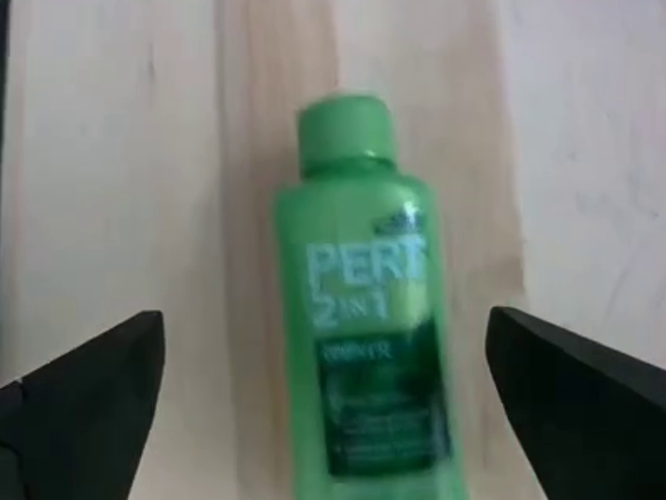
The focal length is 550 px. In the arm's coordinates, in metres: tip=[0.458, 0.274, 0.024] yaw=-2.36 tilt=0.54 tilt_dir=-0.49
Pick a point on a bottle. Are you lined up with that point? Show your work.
Bottle: at (380, 494)
Going straight down, the gripper lands at: (339, 340)
Offset right in the image ≈ 0.007 m
Offset up in the image ≈ -0.028 m
Image right, in the arm's axes = (cos(yaw), sin(yaw)) = (cos(-2.36), sin(-2.36)) = (-0.710, -0.704)
Image up, in the arm's axes = (-sin(yaw), cos(yaw)) = (0.704, -0.710)
Move = offset right × image right + offset up × image up = 0.007 × (-0.710, -0.704) + (-0.028) × (0.704, -0.710) = (-0.025, 0.015) m
Goal = tip + move = (0.458, 0.274) + (-0.025, 0.015) = (0.433, 0.289) m
Length of the move = √((-0.025)² + 0.015²) = 0.029 m
Lined up (within 0.02 m)? 0.029 ≥ 0.02, so no
